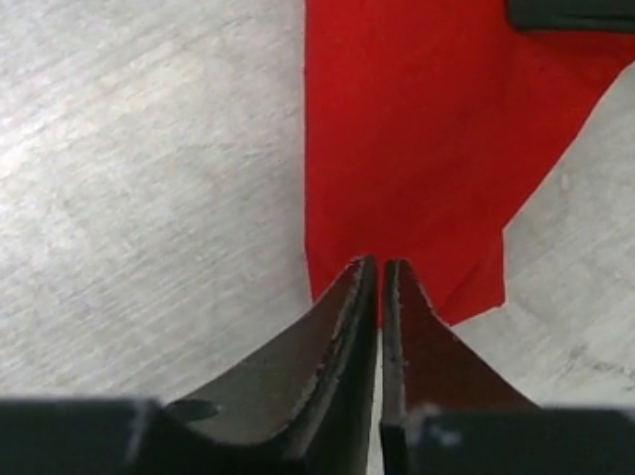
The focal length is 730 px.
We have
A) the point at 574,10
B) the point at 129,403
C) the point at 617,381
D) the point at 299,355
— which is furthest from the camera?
the point at 617,381

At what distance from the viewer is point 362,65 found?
197 millimetres

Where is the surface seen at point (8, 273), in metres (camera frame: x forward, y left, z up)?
(0.200, 0.079, -0.009)

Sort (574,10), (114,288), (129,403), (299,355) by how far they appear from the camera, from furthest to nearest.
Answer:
1. (114,288)
2. (574,10)
3. (299,355)
4. (129,403)

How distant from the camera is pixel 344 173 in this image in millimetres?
201

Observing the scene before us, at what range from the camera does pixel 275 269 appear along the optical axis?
0.682ft

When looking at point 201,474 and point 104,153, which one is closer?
point 201,474

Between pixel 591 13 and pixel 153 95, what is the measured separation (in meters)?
0.118

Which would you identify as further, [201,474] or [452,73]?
[452,73]

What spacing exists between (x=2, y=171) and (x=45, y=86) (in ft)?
0.080

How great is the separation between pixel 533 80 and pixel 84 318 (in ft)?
0.463

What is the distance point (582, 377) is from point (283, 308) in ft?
0.314

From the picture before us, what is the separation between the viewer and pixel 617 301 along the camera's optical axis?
22.1 cm

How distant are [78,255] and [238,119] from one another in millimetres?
55

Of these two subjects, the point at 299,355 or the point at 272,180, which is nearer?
the point at 299,355

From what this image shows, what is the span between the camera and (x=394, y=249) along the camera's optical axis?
20.7cm

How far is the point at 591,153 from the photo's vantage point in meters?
0.214

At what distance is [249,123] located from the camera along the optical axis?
202mm

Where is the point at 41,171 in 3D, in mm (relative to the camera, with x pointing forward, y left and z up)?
(198, 71, 17)

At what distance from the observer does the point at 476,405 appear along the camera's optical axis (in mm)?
75

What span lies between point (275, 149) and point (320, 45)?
31 mm

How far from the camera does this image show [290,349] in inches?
3.81

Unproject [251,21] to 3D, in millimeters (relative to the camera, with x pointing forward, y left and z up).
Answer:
(199, 18, 59)
